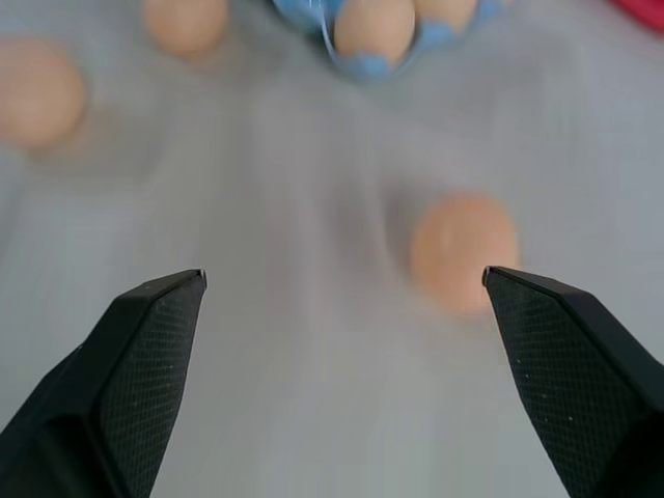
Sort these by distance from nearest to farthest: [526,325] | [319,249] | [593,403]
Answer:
[593,403], [526,325], [319,249]

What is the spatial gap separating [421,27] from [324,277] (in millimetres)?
160

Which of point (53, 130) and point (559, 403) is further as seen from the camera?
point (53, 130)

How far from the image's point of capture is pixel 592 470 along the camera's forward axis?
0.210 ft

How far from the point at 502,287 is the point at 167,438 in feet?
0.259

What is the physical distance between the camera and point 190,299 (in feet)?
0.306

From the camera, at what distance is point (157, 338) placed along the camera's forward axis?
0.241 feet

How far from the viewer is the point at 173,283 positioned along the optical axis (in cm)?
8.7

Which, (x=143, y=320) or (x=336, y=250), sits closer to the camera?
(x=143, y=320)

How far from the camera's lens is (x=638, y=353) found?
63 millimetres

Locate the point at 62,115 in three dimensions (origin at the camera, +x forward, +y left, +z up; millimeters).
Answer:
(193, 124, 62)

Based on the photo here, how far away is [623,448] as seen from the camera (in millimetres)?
59

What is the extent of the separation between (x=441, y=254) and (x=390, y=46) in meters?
0.123

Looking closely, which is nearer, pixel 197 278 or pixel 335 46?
pixel 197 278

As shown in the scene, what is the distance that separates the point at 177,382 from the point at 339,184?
13.7 centimetres

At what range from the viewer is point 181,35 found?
226 mm

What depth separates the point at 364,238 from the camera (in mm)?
188

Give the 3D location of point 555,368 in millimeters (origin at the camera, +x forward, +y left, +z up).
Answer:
(74, -42, -22)

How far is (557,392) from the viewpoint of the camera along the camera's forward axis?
0.073 m

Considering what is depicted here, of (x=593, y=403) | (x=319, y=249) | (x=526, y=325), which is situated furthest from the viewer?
(x=319, y=249)

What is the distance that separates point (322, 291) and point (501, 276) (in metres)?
0.086

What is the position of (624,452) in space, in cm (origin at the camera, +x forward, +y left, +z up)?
(5.9, -4.3, -3.0)
